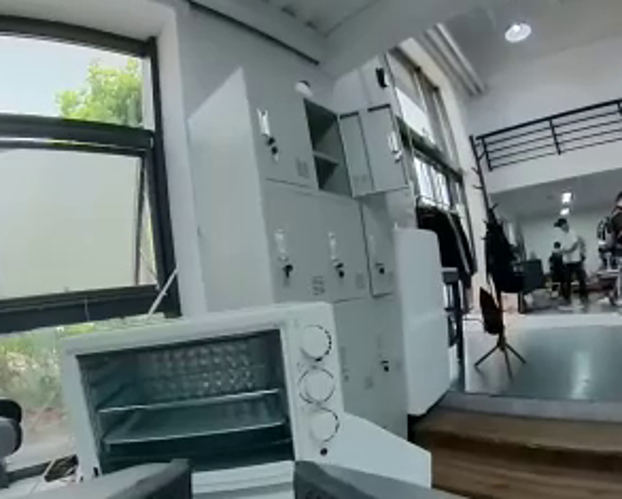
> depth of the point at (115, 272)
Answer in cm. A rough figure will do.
136 cm.
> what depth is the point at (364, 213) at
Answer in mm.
1517 mm.
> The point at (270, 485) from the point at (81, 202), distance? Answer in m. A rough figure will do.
1.46 m.
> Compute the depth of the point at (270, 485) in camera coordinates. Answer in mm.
396 mm.
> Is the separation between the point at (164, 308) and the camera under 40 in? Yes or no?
No.
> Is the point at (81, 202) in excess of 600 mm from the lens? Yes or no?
Yes.
